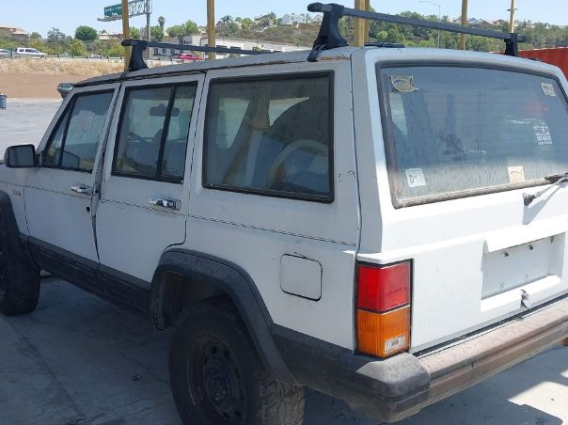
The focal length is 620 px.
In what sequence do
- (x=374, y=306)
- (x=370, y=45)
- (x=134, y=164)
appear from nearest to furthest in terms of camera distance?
(x=374, y=306), (x=370, y=45), (x=134, y=164)

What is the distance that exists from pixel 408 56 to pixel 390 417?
1.42m

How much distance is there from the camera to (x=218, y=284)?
2.73m

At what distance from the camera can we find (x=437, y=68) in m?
2.69

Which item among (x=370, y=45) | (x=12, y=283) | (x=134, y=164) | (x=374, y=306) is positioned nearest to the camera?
(x=374, y=306)

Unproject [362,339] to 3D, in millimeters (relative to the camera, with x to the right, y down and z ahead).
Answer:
(291, 473, 2277)

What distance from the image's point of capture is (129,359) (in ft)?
13.8

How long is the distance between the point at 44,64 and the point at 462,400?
71.9 metres

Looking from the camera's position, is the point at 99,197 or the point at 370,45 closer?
the point at 370,45

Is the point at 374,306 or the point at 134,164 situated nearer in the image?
the point at 374,306

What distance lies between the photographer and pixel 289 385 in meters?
2.73

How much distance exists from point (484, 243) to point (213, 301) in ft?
4.08

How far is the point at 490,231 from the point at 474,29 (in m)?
1.33

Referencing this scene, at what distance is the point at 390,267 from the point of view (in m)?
2.22

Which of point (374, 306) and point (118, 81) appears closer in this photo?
point (374, 306)

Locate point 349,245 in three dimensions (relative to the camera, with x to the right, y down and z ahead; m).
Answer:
(0.24, 0.12, 2.29)

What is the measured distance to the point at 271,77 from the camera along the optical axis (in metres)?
2.76

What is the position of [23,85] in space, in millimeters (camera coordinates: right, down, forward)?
(-23590, -11540, 56025)

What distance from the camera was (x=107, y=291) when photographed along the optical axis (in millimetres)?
3676

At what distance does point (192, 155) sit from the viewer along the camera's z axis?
9.95 ft

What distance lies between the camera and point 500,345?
102 inches

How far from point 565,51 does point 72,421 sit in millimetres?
13924

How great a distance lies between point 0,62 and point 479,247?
72.4 metres
